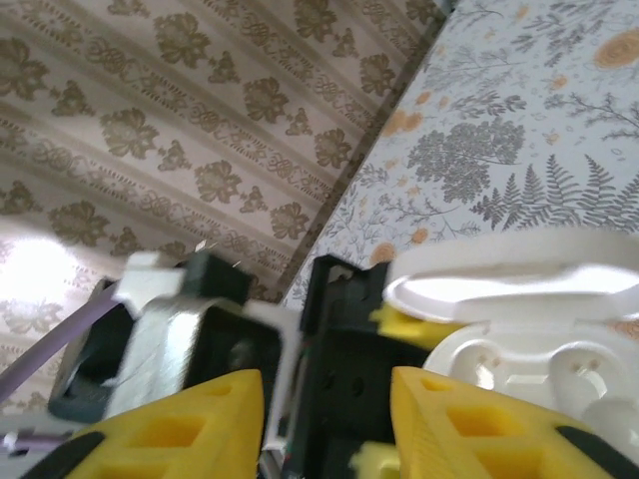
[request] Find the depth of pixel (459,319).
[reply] 11.4 cm
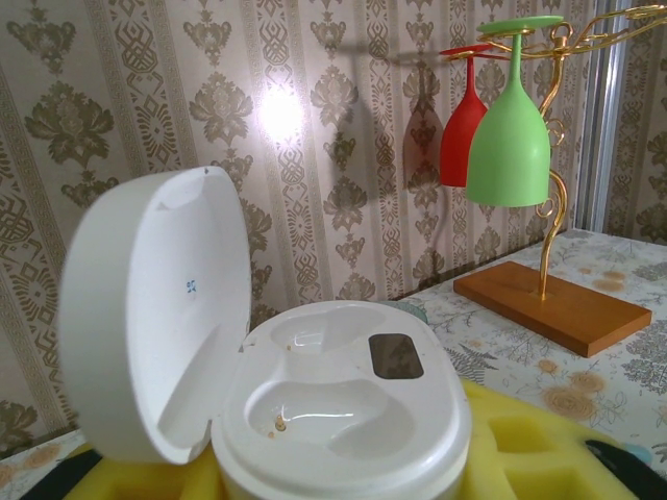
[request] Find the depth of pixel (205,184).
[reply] 7.6 cm
